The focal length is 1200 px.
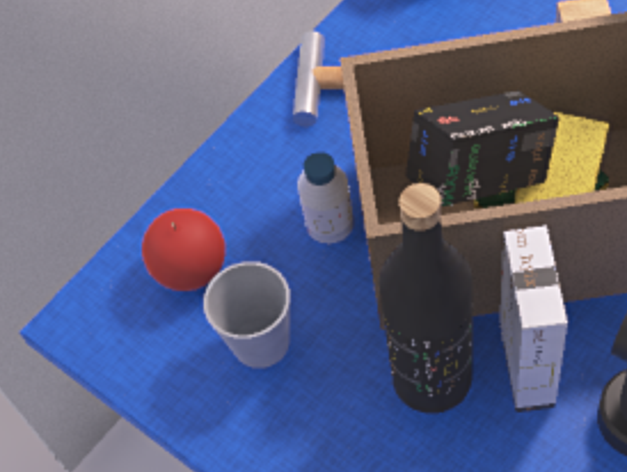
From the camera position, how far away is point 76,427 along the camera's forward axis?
6.118ft

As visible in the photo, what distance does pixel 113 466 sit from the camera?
1920mm

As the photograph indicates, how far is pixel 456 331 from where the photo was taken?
3.246ft

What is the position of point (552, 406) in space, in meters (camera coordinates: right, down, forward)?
(0.222, 0.158, 1.098)

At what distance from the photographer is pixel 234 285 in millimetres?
1139

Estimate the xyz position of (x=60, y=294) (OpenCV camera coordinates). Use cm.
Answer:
(-26.0, 6.0, 123.2)

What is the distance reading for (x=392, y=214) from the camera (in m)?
1.233

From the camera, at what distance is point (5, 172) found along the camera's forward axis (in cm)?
143.8

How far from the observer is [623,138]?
4.098ft

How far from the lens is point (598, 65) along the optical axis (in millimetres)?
1164

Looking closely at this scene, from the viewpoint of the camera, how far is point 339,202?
117.5 cm
